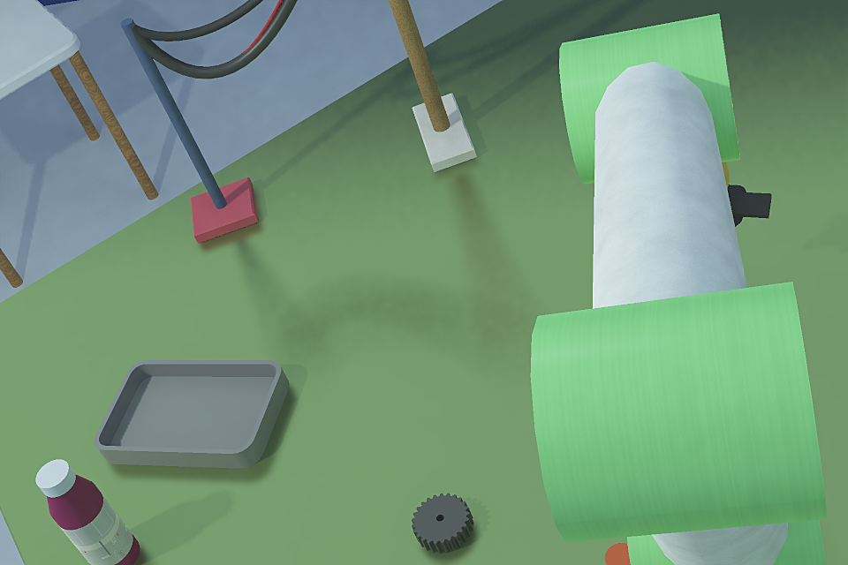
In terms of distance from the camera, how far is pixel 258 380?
1.276 meters

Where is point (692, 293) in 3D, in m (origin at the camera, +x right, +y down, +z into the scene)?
(0.122, 0.005, 0.587)

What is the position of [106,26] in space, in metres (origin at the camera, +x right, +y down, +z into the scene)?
(-0.942, -0.758, 3.825)

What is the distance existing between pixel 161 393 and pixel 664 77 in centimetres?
66.9

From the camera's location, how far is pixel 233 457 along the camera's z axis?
3.913 feet

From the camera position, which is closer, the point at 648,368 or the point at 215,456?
the point at 648,368

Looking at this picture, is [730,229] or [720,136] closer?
[730,229]

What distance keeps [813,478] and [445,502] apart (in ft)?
1.971

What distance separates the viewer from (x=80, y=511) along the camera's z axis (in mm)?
1096

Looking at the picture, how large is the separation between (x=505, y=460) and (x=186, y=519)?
0.982ft

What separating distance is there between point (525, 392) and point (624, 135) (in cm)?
44.0

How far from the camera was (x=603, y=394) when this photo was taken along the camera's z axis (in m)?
0.530

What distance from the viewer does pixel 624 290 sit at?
0.609 metres

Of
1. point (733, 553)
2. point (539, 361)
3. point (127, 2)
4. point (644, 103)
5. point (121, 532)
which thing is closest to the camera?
point (539, 361)

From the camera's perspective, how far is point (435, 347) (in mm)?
1244

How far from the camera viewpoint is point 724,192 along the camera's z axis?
2.415 feet

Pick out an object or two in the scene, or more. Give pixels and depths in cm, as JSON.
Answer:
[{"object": "tray", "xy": [193, 413], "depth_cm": 126.9}]

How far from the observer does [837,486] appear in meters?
1.013
